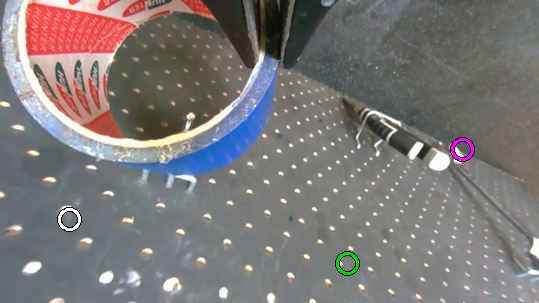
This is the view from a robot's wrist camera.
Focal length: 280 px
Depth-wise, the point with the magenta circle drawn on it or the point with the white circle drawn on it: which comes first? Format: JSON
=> {"value": "point with the white circle drawn on it"}
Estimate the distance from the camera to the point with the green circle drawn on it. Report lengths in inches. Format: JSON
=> {"value_in": 7.2}
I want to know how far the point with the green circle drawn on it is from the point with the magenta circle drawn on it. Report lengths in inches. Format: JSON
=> {"value_in": 16.6}
